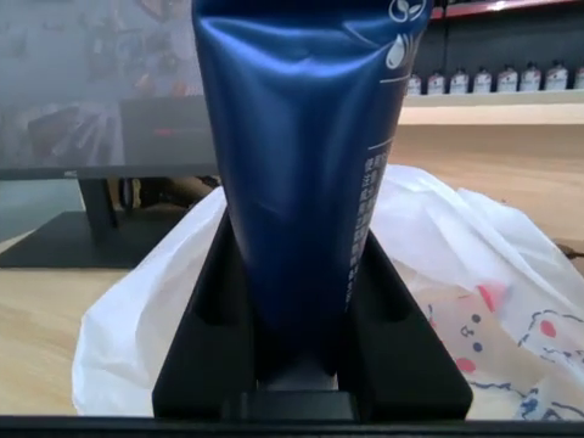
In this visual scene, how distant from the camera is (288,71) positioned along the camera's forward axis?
4.9 centimetres

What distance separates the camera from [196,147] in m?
0.497

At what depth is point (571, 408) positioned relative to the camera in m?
0.245

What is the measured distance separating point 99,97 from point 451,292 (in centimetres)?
46.7

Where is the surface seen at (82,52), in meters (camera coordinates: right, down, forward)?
(-0.263, -0.208, 0.480)

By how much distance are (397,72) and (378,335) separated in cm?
4.7

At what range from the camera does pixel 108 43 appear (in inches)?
18.67

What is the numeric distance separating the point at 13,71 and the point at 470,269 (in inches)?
22.70

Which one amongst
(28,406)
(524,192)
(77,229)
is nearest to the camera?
(28,406)

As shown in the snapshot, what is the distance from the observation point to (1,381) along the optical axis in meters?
0.327

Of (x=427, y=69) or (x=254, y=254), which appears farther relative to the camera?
(x=427, y=69)

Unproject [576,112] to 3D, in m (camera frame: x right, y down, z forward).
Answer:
(0.256, -0.097, 0.382)

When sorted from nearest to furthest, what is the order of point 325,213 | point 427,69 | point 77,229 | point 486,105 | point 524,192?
point 325,213 < point 486,105 < point 524,192 < point 77,229 < point 427,69

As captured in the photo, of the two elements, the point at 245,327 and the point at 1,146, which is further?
the point at 1,146

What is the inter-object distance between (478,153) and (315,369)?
492 millimetres

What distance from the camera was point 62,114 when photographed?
1.660ft

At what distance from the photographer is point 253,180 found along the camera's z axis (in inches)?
2.35

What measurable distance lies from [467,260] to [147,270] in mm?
246

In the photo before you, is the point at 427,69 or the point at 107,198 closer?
the point at 107,198

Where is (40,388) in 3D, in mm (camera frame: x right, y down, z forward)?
(-210, 142, 319)

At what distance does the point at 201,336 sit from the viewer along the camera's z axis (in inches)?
2.91

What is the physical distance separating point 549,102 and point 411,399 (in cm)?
42.1

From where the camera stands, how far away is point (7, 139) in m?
0.512
